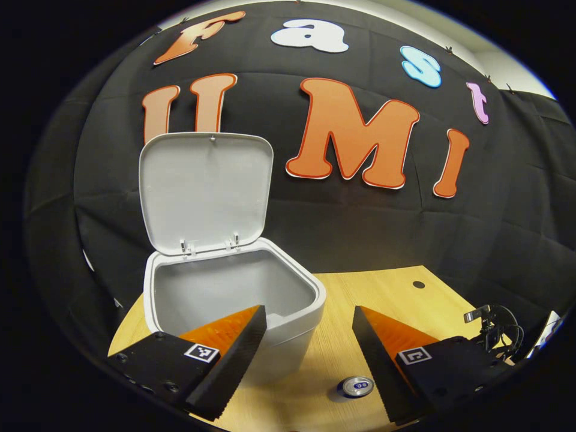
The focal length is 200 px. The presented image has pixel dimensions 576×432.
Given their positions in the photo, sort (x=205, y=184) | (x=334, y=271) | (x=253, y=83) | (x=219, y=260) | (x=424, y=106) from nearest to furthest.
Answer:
(x=205, y=184) < (x=219, y=260) < (x=253, y=83) < (x=424, y=106) < (x=334, y=271)

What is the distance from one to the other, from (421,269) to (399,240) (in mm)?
279

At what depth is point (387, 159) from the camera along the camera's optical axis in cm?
48.0

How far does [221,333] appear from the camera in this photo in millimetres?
94

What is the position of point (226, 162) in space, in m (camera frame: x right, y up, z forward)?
(-0.094, 0.091, 0.272)

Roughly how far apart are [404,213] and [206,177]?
0.617 meters

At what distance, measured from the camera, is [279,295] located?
1.155ft

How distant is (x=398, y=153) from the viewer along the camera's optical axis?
471mm

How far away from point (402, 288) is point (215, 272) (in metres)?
0.666

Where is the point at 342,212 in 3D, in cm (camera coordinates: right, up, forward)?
(16.5, 1.2, 56.5)

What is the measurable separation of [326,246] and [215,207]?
43.3 cm

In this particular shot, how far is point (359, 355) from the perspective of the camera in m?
0.338

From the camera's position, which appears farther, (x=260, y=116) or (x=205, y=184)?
(x=260, y=116)

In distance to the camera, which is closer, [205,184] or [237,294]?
[205,184]

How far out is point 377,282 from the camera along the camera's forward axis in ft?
2.140

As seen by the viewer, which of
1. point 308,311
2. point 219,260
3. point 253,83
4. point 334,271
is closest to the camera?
point 308,311

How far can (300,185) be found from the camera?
51.2 cm

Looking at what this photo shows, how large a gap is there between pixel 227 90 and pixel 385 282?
35.05 inches

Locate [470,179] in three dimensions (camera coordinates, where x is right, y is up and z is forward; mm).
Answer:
(744, 184, 513)

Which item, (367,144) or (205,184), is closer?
(205,184)

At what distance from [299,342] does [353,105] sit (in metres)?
0.579

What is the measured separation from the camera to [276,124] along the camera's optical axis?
426mm

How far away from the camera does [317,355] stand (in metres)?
0.352
